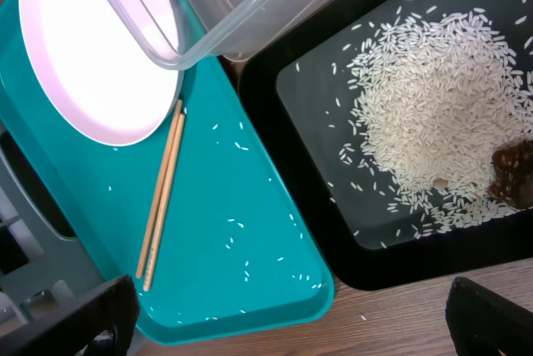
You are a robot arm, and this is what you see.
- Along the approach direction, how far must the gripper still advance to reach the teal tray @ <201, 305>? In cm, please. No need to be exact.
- around 21 centimeters
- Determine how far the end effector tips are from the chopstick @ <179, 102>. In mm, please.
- around 239 millimeters
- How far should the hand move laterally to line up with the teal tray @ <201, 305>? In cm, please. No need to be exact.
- left 11 centimeters
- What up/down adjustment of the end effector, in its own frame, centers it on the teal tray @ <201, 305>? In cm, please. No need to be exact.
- down 22 centimeters
